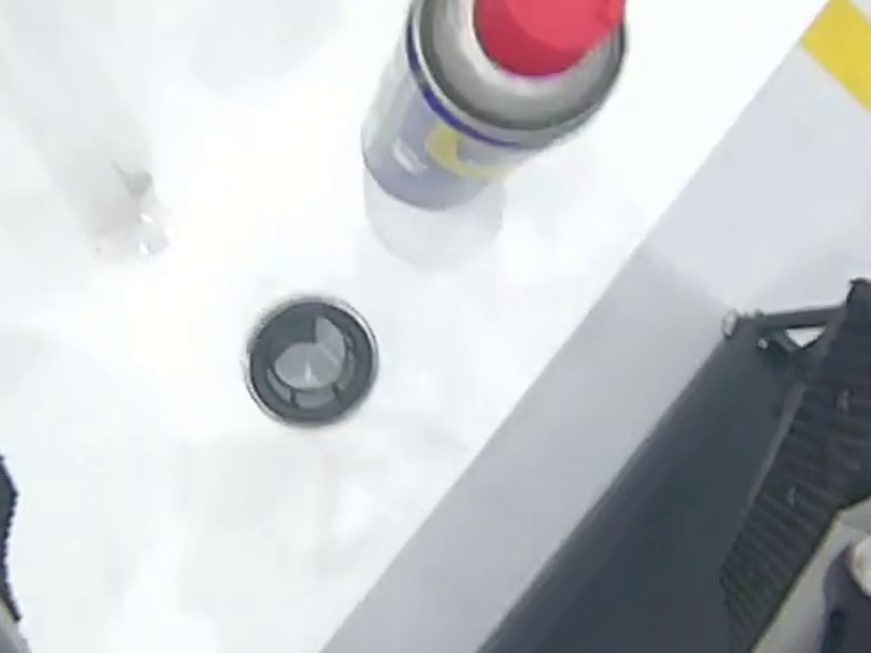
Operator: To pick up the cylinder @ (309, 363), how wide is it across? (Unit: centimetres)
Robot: 5.5 centimetres
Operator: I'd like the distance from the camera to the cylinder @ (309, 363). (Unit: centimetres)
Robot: 37.7 centimetres
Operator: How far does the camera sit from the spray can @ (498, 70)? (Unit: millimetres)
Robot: 235 millimetres
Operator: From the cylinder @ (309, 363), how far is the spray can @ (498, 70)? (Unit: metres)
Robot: 0.182 metres
